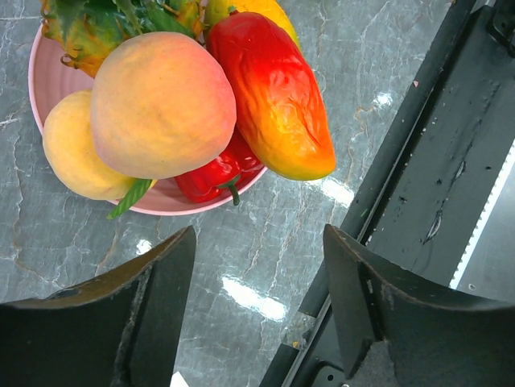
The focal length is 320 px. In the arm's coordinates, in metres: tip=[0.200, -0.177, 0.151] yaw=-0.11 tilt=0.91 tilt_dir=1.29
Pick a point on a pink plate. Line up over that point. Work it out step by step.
Pink plate: at (52, 80)
Going straight down, the gripper lands at: (227, 217)
Gap right in the picture ≈ -0.136 m
Gap up in the picture ≈ 0.108 m
Picture right, in the arm's axes = (cos(yaw), sin(yaw)) = (cos(-0.11), sin(-0.11)) = (0.994, -0.110)
Picture up, in the arm's axes = (-sin(yaw), cos(yaw)) = (0.110, 0.994)
Move = gap right * picture right + gap up * picture up = -0.136 * (0.994, -0.110) + 0.108 * (0.110, 0.994) = (-0.123, 0.122) m
Target = tip + move = (0.200, -0.177) + (-0.123, 0.122) = (0.077, -0.055) m
Length of the move = sqrt((-0.123)^2 + 0.122^2) = 0.173 m
Lined up before moving (within 0.02 m)? 0.173 >= 0.02, so no
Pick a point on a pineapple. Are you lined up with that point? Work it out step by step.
Pineapple: at (88, 28)
Going straight down, the gripper lands at: (227, 217)
Gap right in the picture ≈ -0.085 m
Gap up in the picture ≈ 0.108 m
Picture right, in the arm's axes = (cos(yaw), sin(yaw)) = (cos(-0.11), sin(-0.11)) = (0.994, -0.110)
Picture up, in the arm's axes = (-sin(yaw), cos(yaw)) = (0.110, 0.994)
Move = gap right * picture right + gap up * picture up = -0.085 * (0.994, -0.110) + 0.108 * (0.110, 0.994) = (-0.073, 0.117) m
Target = tip + move = (0.200, -0.177) + (-0.073, 0.117) = (0.127, -0.060) m
Length of the move = sqrt((-0.073)^2 + 0.117^2) = 0.138 m
Lined up (within 0.02 m)? 0.138 >= 0.02, so no
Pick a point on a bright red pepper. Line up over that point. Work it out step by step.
Bright red pepper: at (201, 185)
Going straight down, the gripper lands at: (227, 217)
Gap right in the picture ≈ -0.025 m
Gap up in the picture ≈ 0.026 m
Picture right, in the arm's axes = (cos(yaw), sin(yaw)) = (cos(-0.11), sin(-0.11)) = (0.994, -0.110)
Picture up, in the arm's axes = (-sin(yaw), cos(yaw)) = (0.110, 0.994)
Move = gap right * picture right + gap up * picture up = -0.025 * (0.994, -0.110) + 0.026 * (0.110, 0.994) = (-0.022, 0.029) m
Target = tip + move = (0.200, -0.177) + (-0.022, 0.029) = (0.178, -0.148) m
Length of the move = sqrt((-0.022)^2 + 0.029^2) = 0.036 m
Lined up before moving (within 0.02 m)? 0.036 >= 0.02, so no
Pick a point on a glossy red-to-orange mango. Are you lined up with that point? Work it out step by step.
Glossy red-to-orange mango: at (282, 117)
Going straight down, the gripper lands at: (227, 217)
Gap right in the picture ≈ 0.019 m
Gap up in the picture ≈ 0.063 m
Picture right, in the arm's axes = (cos(yaw), sin(yaw)) = (cos(-0.11), sin(-0.11)) = (0.994, -0.110)
Picture up, in the arm's axes = (-sin(yaw), cos(yaw)) = (0.110, 0.994)
Move = gap right * picture right + gap up * picture up = 0.019 * (0.994, -0.110) + 0.063 * (0.110, 0.994) = (0.026, 0.061) m
Target = tip + move = (0.200, -0.177) + (0.026, 0.061) = (0.226, -0.116) m
Length of the move = sqrt(0.026^2 + 0.061^2) = 0.066 m
Lined up (within 0.02 m)? 0.066 >= 0.02, so no
